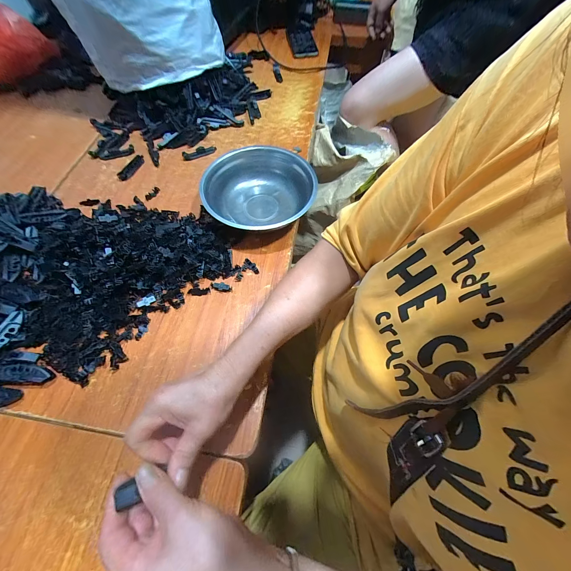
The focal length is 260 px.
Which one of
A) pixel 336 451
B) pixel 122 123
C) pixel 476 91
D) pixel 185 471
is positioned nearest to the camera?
pixel 476 91

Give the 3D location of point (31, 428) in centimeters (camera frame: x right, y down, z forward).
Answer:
(-33.1, 18.6, 33.5)

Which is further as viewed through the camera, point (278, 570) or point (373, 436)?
point (373, 436)

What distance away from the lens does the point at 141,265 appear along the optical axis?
396 mm

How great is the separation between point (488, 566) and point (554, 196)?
0.735 feet

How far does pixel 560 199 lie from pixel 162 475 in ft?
1.184

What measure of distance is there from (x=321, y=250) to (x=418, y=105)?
0.665 m

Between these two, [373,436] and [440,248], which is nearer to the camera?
[440,248]

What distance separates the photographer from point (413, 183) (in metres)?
0.233

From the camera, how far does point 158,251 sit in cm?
40.9

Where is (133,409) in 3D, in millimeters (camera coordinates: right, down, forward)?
(-203, 165, 343)

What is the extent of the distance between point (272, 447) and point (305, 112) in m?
0.991

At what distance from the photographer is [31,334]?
1.256 feet

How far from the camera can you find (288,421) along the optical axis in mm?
853

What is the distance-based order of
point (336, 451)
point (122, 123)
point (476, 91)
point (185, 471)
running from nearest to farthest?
point (476, 91)
point (185, 471)
point (336, 451)
point (122, 123)

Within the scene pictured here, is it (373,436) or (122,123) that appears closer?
(373,436)

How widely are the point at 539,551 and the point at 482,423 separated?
6.1cm

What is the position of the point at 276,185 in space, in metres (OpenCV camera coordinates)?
(-0.018, -0.205, 0.529)

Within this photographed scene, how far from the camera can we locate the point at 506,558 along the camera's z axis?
0.490 feet

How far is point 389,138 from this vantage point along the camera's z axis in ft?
2.213

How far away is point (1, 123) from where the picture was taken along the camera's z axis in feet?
2.110

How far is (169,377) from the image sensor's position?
0.361 m

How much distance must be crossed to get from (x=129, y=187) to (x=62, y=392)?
15.54 inches
